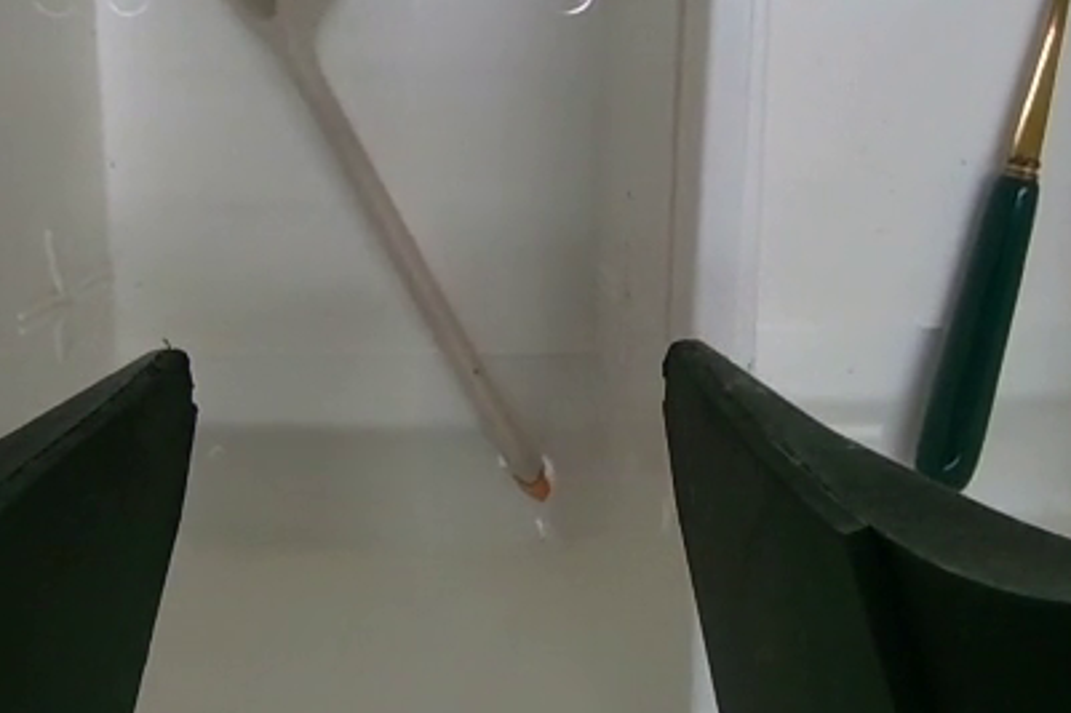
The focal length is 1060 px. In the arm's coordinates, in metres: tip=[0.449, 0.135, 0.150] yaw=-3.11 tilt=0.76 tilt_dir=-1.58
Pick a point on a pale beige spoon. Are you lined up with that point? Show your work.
Pale beige spoon: at (380, 212)
Where the gripper would land if lowered vertically: (428, 259)
Error right in the image: about -0.012 m
Error up in the image: about 0.011 m
Image right, in the arm's axes = (cos(yaw), sin(yaw)) = (cos(-3.11), sin(-3.11)) = (-1.000, -0.032)
Image up, in the arm's axes = (-sin(yaw), cos(yaw)) = (0.032, -1.000)
Move = error right * image right + error up * image up = -0.012 * (-1.000, -0.032) + 0.011 * (0.032, -1.000) = (0.012, -0.011) m
New position = tip + move = (0.449, 0.135) + (0.012, -0.011) = (0.461, 0.124) m
Length of the move = sqrt(0.012^2 + (-0.011)^2) = 0.016 m
Lined up (within 0.02 m)? 0.016 < 0.02, so yes
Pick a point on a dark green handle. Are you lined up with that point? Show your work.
Dark green handle: at (981, 327)
Where the gripper would land if lowered vertically: (428, 259)
Error right in the image: about 0.138 m
Error up in the image: about -0.019 m
Image right, in the arm's axes = (cos(yaw), sin(yaw)) = (cos(-3.11), sin(-3.11)) = (-1.000, -0.032)
Image up, in the arm's axes = (-sin(yaw), cos(yaw)) = (0.032, -1.000)
Move = error right * image right + error up * image up = 0.138 * (-1.000, -0.032) + (-0.019) * (0.032, -1.000) = (-0.139, 0.015) m
New position = tip + move = (0.449, 0.135) + (-0.139, 0.015) = (0.310, 0.150) m
Length of the move = sqrt((-0.139)^2 + 0.015^2) = 0.140 m
Lined up (within 0.02 m)? 0.140 >= 0.02, so no
